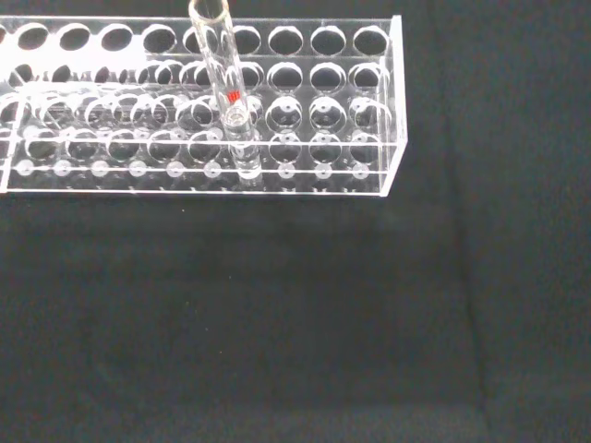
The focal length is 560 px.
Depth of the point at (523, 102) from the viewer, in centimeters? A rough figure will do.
The depth is 39 cm.
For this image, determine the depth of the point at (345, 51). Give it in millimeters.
Around 329 mm.
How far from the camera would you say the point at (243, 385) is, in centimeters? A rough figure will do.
About 32 cm.
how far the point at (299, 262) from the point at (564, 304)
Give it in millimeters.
My estimate is 160 mm.
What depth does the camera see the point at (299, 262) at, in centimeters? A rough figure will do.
About 35 cm from the camera.
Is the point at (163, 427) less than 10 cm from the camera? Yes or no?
no
